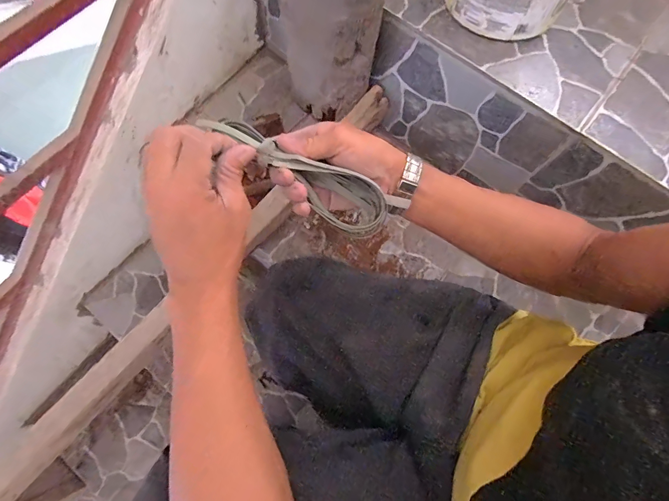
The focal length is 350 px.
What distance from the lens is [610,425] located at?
0.847 ft

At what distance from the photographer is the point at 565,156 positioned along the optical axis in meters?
0.484

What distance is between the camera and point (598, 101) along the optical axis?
463 millimetres

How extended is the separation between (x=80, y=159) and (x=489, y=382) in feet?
2.357

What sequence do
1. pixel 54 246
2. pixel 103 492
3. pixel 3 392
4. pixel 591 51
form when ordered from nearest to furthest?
pixel 591 51 → pixel 54 246 → pixel 3 392 → pixel 103 492

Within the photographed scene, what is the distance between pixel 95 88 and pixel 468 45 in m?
0.585

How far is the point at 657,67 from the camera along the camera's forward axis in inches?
18.99

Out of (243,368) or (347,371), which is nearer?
(243,368)

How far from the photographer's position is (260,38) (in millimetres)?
697

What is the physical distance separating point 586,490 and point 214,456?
26.0 cm

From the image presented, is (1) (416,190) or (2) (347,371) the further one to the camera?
(2) (347,371)

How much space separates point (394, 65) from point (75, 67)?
1.315m

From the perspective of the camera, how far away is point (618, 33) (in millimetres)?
497

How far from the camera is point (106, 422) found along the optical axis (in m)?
0.936

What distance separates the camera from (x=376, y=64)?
59.5 centimetres

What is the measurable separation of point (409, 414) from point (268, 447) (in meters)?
0.218

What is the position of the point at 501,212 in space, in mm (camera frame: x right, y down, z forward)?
(178, -40, 375)

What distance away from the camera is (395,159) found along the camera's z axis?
0.351 m

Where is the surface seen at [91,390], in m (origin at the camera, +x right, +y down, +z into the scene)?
(-0.342, 0.198, 0.492)

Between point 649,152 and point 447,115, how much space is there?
0.871 feet

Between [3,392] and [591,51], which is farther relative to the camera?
[3,392]

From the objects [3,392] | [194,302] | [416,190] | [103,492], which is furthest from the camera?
[103,492]

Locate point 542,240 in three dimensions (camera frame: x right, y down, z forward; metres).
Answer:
(0.220, -0.010, 0.370)
